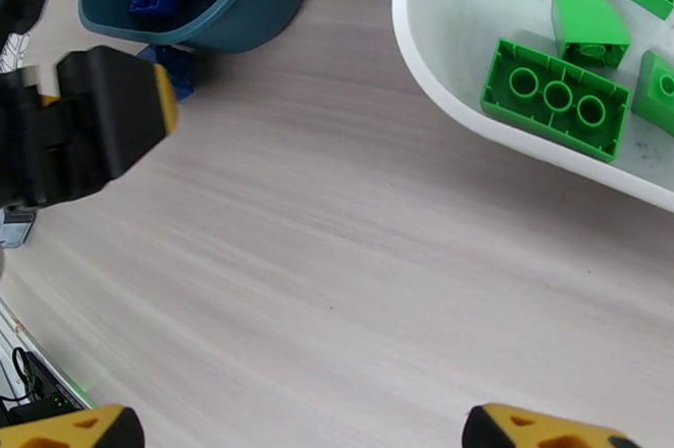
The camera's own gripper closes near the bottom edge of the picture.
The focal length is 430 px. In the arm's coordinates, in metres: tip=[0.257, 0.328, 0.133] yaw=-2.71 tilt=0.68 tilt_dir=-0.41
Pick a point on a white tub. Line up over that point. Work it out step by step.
White tub: at (456, 10)
Spot straight below the gripper: (437, 326)
Error right in the image ≈ 0.019 m
Error up in the image ≈ 0.152 m
Image right, in the arm's axes = (cos(yaw), sin(yaw)) = (cos(-2.71), sin(-2.71)) = (-0.908, -0.418)
Image up, in the arm's axes = (-sin(yaw), cos(yaw)) = (0.418, -0.908)
Move = error right × image right + error up × image up = 0.019 × (-0.908, -0.418) + 0.152 × (0.418, -0.908) = (0.046, -0.146) m
Goal = tip + move = (0.257, 0.328) + (0.046, -0.146) = (0.303, 0.182) m
Length of the move = √(0.046² + (-0.146)²) = 0.153 m
Lined up to begin with (within 0.02 m)? 0.153 ≥ 0.02, so no
